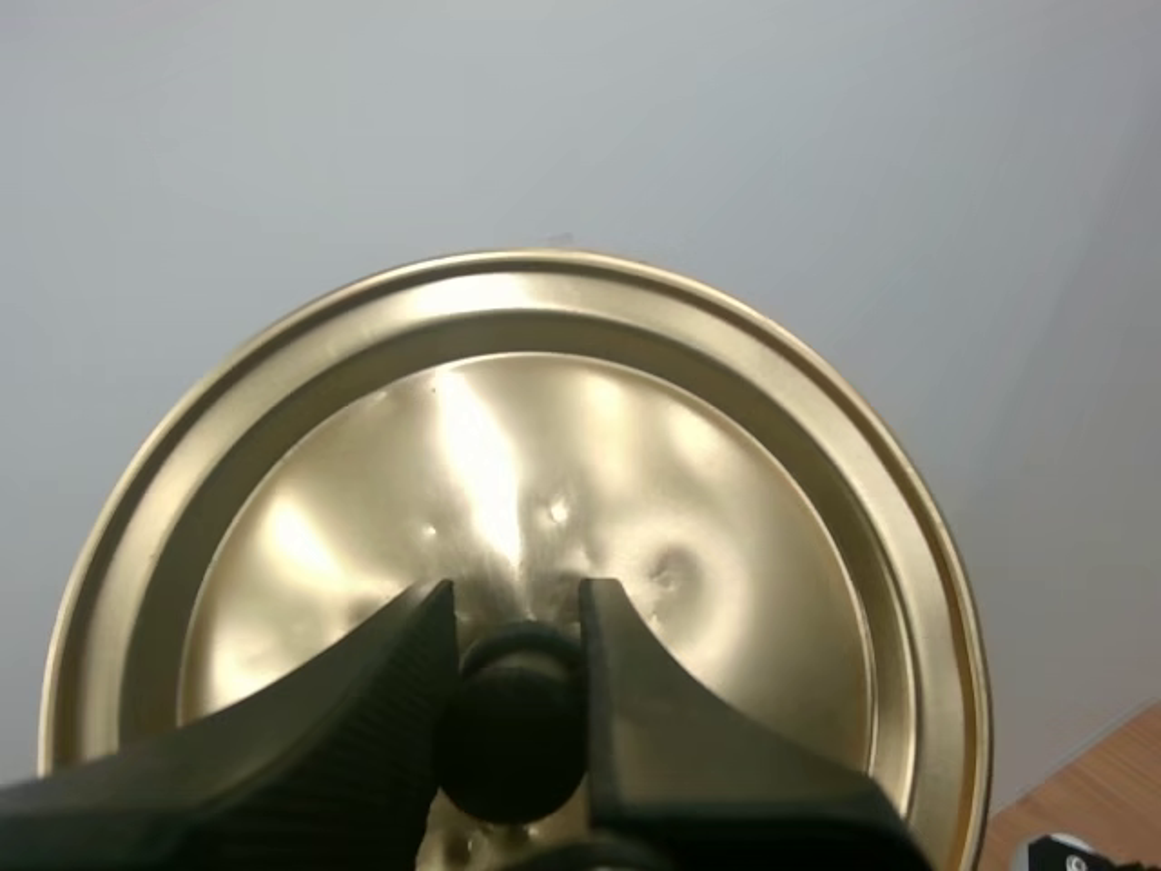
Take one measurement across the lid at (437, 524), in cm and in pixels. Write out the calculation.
Actual size ~ 16.0 cm
Endpoints: (117, 490), (963, 581)
Size in the image = sqrt((963 - 117)**2 + (581 - 490)**2) = 851 px
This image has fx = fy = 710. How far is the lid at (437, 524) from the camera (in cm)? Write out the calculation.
Distance from the camera = focal length * actual size / size in the image = 710 * 16.0 / 851 = 13.3 cm
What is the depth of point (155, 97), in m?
0.30
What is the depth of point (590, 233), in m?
0.35
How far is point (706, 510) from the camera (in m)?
0.14
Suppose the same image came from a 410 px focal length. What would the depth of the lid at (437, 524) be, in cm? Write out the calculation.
Distance from the camera = focal length * actual size / size in the image = 410 * 16.0 / 851 = 7.7 cm
